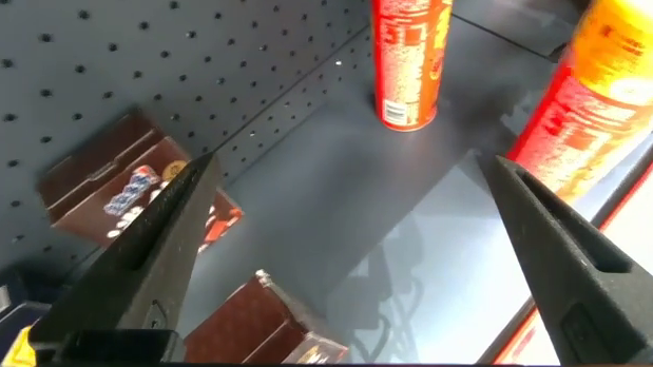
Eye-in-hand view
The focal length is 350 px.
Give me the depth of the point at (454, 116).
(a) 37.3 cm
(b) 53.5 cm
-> a
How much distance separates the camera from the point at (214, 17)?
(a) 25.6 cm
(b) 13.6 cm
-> a
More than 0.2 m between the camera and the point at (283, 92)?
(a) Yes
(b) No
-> a
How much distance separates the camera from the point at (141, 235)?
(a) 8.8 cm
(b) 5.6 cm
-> a
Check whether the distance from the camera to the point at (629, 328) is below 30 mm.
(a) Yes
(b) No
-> b
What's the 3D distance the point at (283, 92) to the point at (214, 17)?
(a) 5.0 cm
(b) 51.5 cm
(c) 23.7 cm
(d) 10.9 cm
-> d
